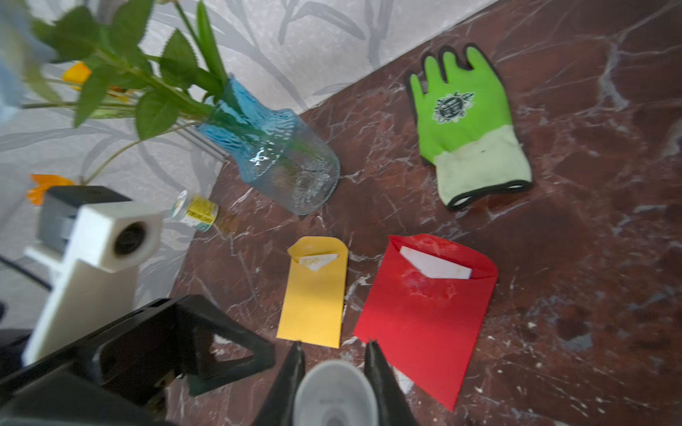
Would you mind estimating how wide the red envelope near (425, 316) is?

4.3 in

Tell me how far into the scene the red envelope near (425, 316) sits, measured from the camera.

9.0 in

